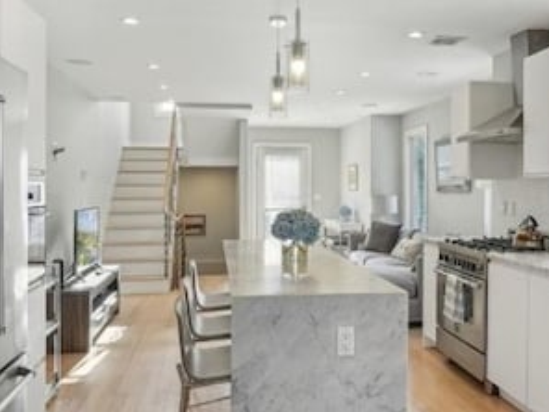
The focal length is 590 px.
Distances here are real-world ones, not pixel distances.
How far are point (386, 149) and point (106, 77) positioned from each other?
14.9 feet

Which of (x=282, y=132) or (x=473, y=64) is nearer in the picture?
(x=473, y=64)

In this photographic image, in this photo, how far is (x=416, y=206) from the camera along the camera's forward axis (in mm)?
8855

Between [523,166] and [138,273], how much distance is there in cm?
559

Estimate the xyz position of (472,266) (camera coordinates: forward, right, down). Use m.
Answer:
(4.15, 1.41, 0.43)

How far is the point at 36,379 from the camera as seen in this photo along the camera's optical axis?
3.03 m

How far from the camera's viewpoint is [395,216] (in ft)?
30.2

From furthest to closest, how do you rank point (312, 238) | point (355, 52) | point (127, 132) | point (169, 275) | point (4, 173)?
point (127, 132)
point (169, 275)
point (355, 52)
point (312, 238)
point (4, 173)

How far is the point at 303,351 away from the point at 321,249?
1.77m

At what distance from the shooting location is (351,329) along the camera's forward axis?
7.93 feet

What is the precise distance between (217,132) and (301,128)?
1.54 m

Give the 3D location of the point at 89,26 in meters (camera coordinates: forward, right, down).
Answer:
(4.62, -1.38, -1.35)

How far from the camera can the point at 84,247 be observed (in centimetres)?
589

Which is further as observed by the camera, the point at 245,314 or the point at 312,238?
the point at 312,238

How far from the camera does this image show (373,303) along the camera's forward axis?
2.44m

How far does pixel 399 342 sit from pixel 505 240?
2467 mm

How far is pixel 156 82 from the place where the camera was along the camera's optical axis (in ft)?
22.4

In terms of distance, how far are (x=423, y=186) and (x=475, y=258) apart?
4.63 meters

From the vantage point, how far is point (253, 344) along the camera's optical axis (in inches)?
93.1

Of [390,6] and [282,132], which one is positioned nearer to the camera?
[390,6]

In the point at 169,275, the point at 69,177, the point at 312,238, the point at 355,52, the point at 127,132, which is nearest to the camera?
the point at 312,238

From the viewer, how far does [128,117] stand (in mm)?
10653

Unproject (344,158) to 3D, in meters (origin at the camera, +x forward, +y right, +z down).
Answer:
(10.93, 1.30, -0.87)
